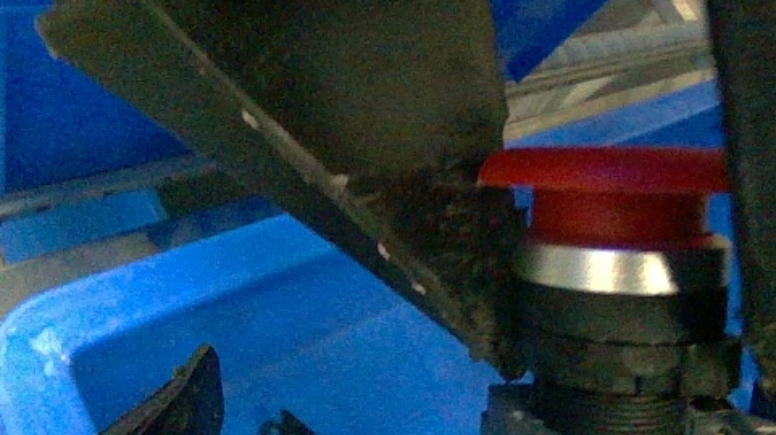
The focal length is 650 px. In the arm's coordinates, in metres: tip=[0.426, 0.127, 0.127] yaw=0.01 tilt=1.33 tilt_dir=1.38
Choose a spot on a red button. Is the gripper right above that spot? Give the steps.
Red button: at (609, 195)
Going straight down, the gripper lands at: (481, 388)
Error right in the image ≈ -0.016 m (as if seen from straight overhead; perspective puts the point's pixel right of the landing spot)
Error up in the image ≈ 0.001 m
Image right, in the arm's axes = (cos(yaw), sin(yaw)) = (cos(0.01), sin(0.01)) = (1.000, 0.010)
Image up, in the arm's axes = (-sin(yaw), cos(yaw)) = (-0.010, 1.000)
Move = error right * image right + error up * image up = -0.016 * (1.000, 0.010) + 0.001 * (-0.010, 1.000) = (-0.016, 0.001) m
New position = tip + move = (0.426, 0.127) + (-0.016, 0.001) = (0.410, 0.128) m
Length of the move = sqrt((-0.016)^2 + 0.001^2) = 0.016 m
Lined up (within 0.02 m)? 0.016 < 0.02, so yes
